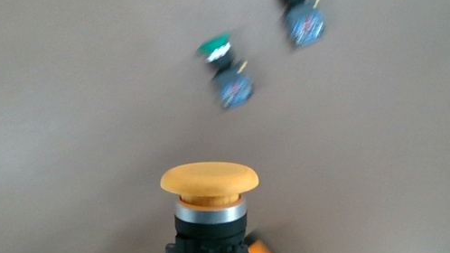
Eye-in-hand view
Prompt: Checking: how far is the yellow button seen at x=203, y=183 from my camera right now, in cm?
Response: 14.4 cm

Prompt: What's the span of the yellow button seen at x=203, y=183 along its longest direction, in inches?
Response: 1.7 in

